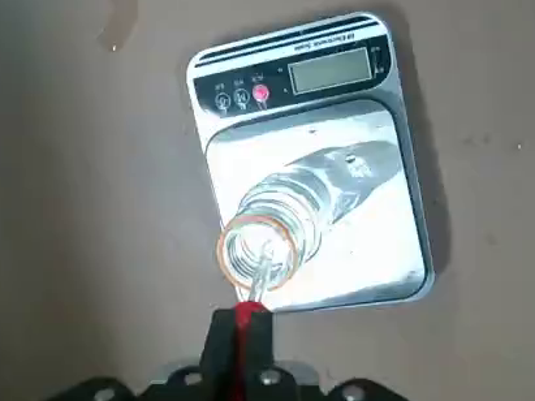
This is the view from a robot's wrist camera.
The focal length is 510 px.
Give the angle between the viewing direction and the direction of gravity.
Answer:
Roughly 21°.
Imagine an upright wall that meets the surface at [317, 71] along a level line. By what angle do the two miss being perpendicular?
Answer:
Roughly 4°.
